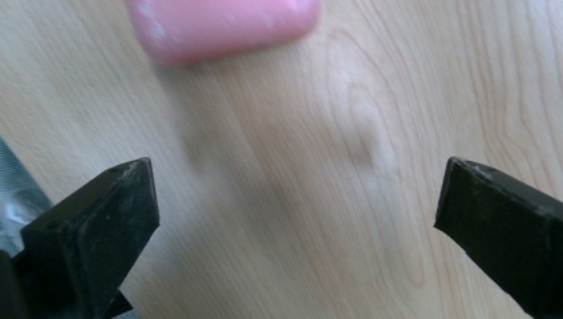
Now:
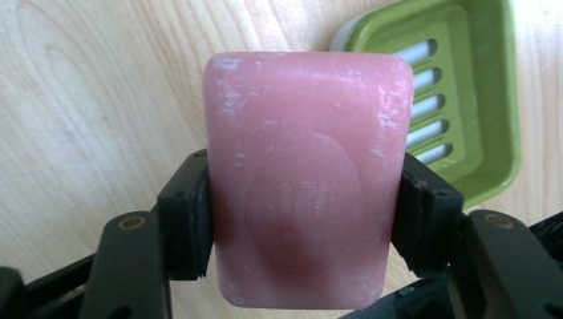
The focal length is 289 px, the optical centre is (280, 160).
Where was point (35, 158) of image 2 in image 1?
[309, 223]
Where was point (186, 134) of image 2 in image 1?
hidden
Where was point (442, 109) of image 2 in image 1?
out of view
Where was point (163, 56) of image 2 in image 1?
[482, 88]
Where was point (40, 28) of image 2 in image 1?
[348, 63]
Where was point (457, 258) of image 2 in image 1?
on the gripper
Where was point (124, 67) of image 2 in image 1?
[433, 105]
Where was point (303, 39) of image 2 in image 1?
out of view
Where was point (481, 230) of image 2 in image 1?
on the gripper
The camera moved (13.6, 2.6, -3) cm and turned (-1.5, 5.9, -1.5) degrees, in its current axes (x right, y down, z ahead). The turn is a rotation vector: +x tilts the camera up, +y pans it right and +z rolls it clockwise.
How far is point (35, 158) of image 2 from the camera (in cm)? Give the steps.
In image 1: (309, 223)
Lens distortion: small
With the camera's turn undone = (309, 223) rotated by (1.5, -5.9, 1.5) degrees = (278, 215)
Disparity in x = 278 − 35 = 243 px
Pixels from centre = 278 − 280 = -2 px
Depth = (focal length × move right − pixels from centre × move ahead) ÷ disparity = (289 × 13.6 − (-2) × (-3)) ÷ 243 = (3930.4 − 6) ÷ 243 = 3924.4 ÷ 243 = 16.1 cm
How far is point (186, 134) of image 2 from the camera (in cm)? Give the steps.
In image 1: hidden, so can't triangulate
Estimated depth ≈ 17.1 cm
